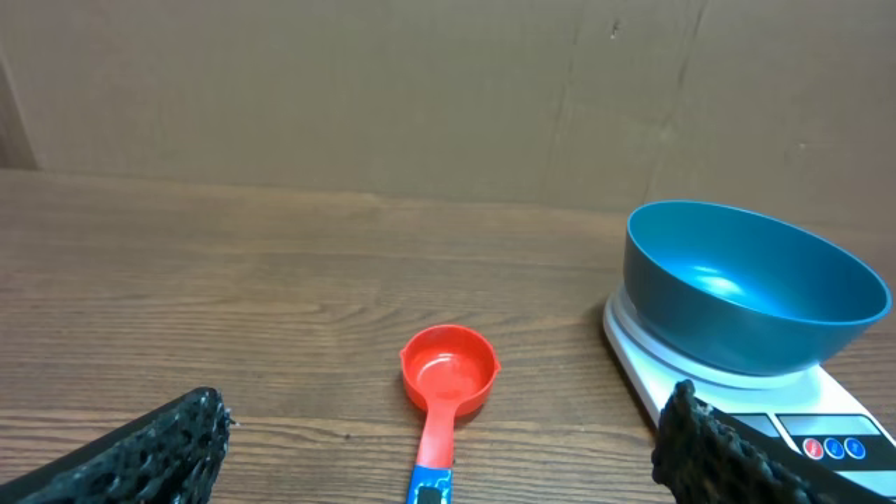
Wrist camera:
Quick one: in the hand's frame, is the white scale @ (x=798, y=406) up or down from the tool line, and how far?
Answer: down 15.7 cm
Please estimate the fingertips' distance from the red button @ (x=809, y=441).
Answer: 31.1 cm
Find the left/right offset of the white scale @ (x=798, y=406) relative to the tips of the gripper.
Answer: right 23.9 cm
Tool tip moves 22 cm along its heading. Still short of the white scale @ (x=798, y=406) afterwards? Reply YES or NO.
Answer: NO
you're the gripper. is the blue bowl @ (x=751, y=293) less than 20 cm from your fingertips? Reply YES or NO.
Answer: NO
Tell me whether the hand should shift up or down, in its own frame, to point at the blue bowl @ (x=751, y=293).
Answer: down
